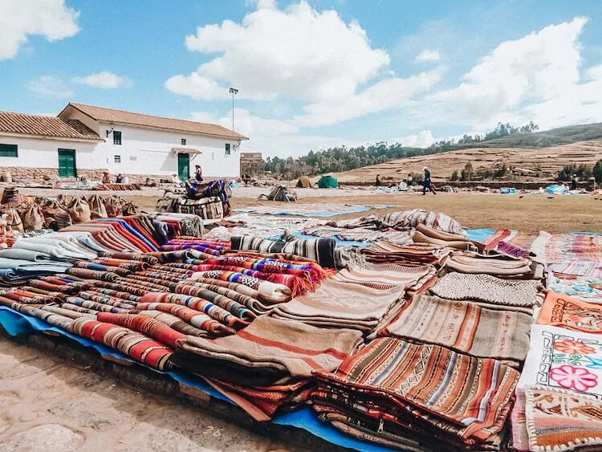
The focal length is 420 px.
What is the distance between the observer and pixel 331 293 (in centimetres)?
325

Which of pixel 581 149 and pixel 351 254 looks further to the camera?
pixel 581 149

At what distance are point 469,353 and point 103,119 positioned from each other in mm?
30643

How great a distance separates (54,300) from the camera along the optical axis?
3318mm

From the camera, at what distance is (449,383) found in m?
2.02

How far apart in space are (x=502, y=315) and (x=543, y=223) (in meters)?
6.52

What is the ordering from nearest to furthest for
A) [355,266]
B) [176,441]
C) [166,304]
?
[176,441] → [166,304] → [355,266]

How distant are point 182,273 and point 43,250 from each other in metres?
1.67

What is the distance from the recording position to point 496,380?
79.0 inches

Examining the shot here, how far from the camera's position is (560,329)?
2.62 metres

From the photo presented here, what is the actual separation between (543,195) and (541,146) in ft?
163

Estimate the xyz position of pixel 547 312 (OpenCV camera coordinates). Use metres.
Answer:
(1.69, 0.60, 2.92)

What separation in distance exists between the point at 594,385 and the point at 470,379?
1.77ft

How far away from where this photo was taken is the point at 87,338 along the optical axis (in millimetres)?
2707

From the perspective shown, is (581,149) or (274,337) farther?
(581,149)

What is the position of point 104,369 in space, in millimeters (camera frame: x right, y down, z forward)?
(-1180, 864, 2553)

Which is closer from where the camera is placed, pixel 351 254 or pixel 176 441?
pixel 176 441

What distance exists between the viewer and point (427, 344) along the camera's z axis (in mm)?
2389

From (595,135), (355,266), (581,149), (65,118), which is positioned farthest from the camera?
(595,135)

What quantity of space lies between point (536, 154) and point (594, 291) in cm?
4721

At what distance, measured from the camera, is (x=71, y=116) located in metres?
31.0

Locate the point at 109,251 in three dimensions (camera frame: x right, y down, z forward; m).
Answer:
(-2.14, 0.29, 4.76)

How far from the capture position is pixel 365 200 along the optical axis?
51.8 ft
